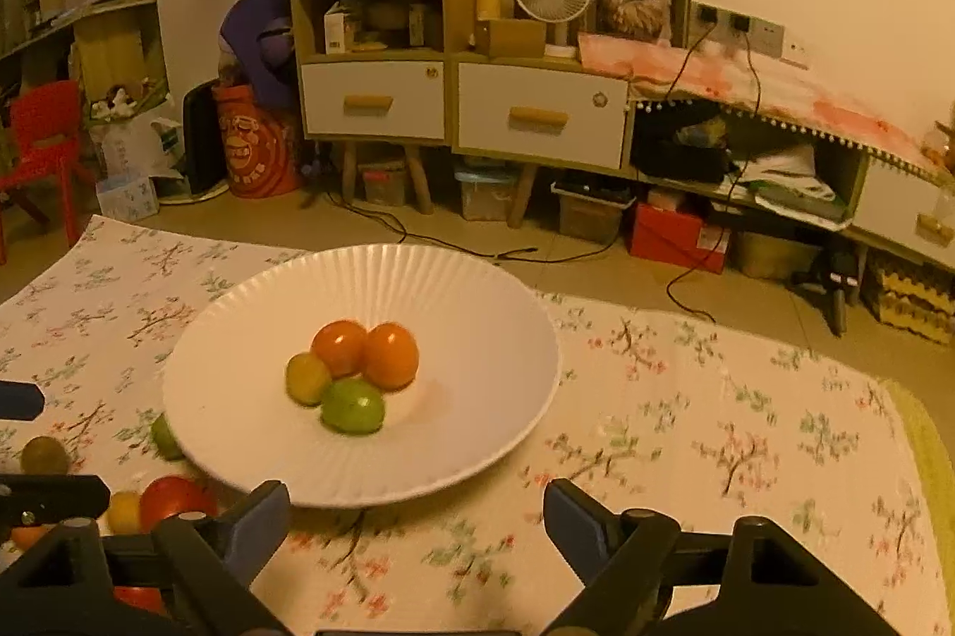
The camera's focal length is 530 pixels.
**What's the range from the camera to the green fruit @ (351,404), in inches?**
Around 10.2 inches

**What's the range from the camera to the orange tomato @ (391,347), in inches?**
Around 11.0 inches

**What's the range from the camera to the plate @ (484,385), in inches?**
Around 10.7 inches

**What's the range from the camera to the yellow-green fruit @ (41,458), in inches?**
Around 9.5 inches

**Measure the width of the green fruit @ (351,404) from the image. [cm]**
Around 3.2 centimetres

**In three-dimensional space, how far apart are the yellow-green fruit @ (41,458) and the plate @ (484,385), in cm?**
Around 25.5 centimetres

